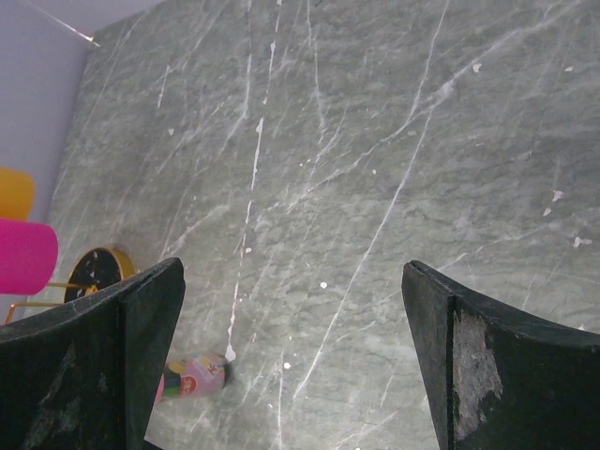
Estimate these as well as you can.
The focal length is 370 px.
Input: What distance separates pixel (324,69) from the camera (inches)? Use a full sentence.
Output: Pixel (324,69) has a depth from the camera of 17.8 inches.
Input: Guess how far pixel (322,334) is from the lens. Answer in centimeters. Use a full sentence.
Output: The distance from the camera to pixel (322,334) is 37.9 centimeters.
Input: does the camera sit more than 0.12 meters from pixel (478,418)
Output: nope
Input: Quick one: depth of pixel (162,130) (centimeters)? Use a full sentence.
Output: Seen from the camera, pixel (162,130) lies at a depth of 58.8 centimeters.
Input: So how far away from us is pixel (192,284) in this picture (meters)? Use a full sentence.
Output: Relative to the camera, pixel (192,284) sits at a depth of 0.484 meters.
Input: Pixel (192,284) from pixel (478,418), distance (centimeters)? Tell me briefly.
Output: Straight-line distance, pixel (192,284) to pixel (478,418): 44.2 centimeters.
